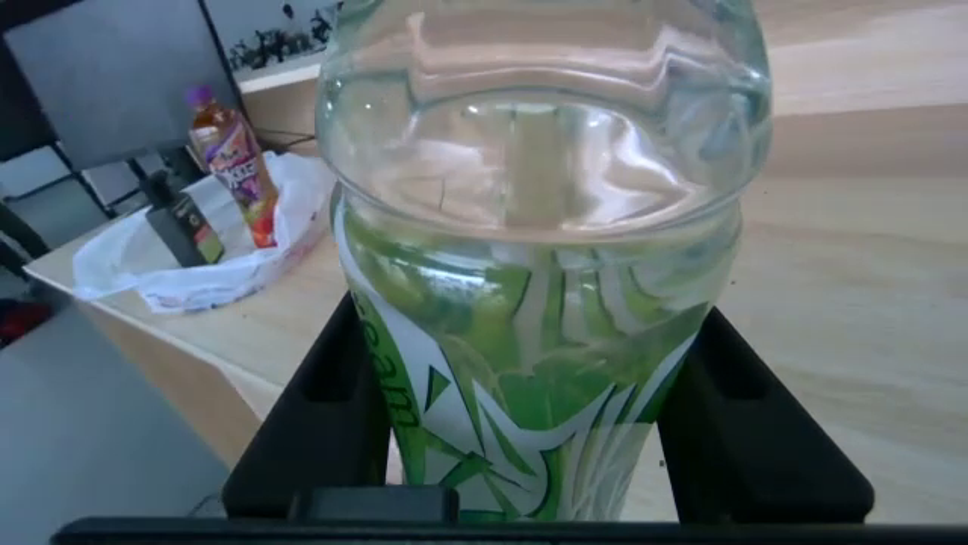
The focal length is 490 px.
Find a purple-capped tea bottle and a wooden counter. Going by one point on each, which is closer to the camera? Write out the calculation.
Purple-capped tea bottle: pixel (233, 164), depth ≈ 56.9 cm
Wooden counter: pixel (870, 288), depth ≈ 29.3 cm
Depths: 29.3 < 56.9
Answer: wooden counter
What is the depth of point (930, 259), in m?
0.295
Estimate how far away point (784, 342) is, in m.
0.284
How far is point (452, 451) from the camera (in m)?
0.086
